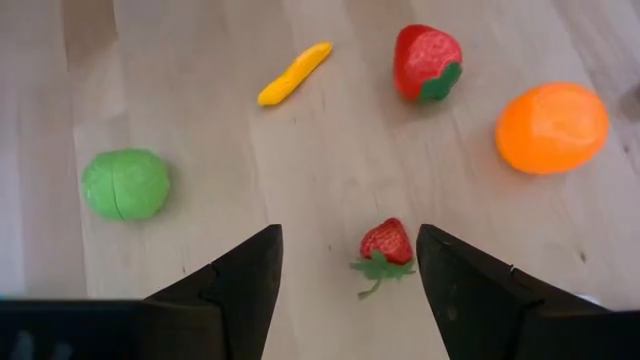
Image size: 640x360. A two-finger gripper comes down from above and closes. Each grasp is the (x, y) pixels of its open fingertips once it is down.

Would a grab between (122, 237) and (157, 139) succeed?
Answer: Yes

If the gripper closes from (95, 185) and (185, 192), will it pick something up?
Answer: Yes

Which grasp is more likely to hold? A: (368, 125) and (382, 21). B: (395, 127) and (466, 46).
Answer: B

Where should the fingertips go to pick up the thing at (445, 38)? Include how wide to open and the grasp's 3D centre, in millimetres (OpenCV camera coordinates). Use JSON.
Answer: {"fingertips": [[373, 53], [472, 96]], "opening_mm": 72, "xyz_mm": [66, -73, 215]}

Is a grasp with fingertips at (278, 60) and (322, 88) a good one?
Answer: Yes

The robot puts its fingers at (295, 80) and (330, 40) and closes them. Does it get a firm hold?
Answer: No

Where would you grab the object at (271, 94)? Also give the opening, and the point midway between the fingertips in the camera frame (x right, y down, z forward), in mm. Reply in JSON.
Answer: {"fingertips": [[281, 62], [314, 90]], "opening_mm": 35, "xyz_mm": [-19, -78, 237]}

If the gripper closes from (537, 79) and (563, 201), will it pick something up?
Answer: Yes

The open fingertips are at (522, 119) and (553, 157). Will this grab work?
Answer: No

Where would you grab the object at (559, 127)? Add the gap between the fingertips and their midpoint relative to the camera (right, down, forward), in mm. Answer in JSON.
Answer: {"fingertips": [[495, 95], [583, 184]], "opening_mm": 73, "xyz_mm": [130, -28, 195]}

